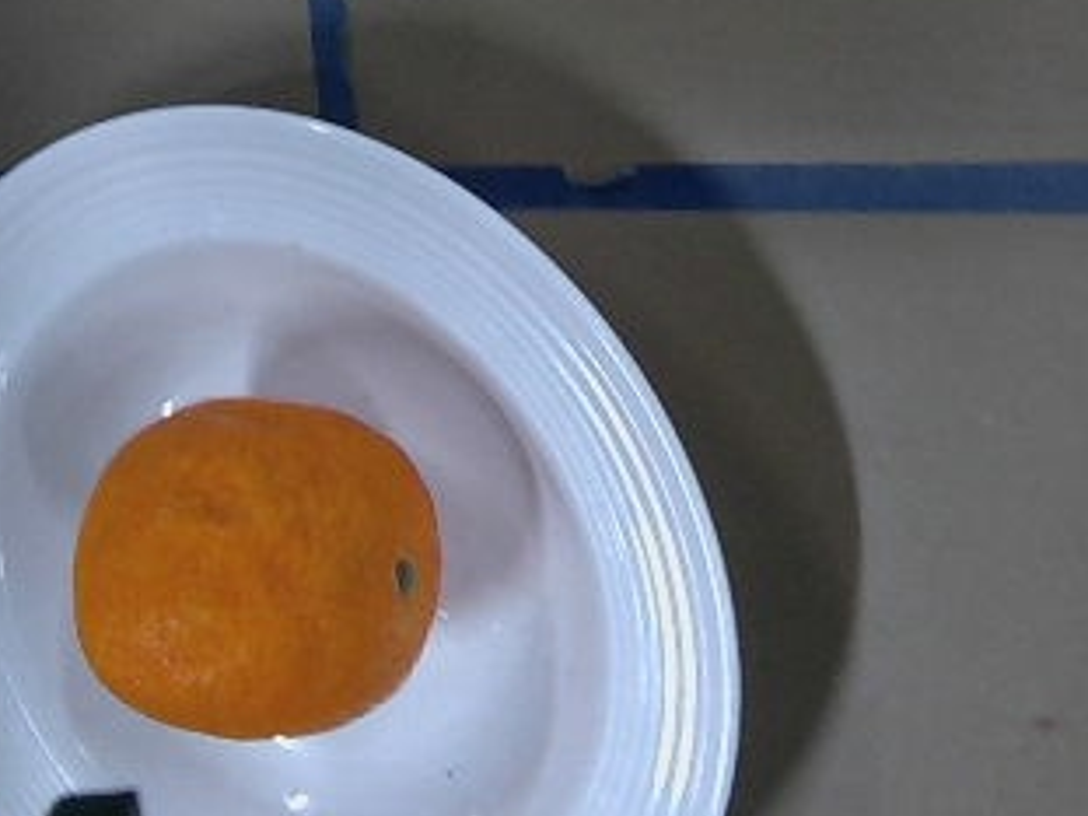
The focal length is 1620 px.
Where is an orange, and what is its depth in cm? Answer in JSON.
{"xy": [260, 544], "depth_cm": 31.9}
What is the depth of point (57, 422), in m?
0.394
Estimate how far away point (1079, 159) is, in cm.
30.4
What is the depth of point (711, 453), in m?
0.345
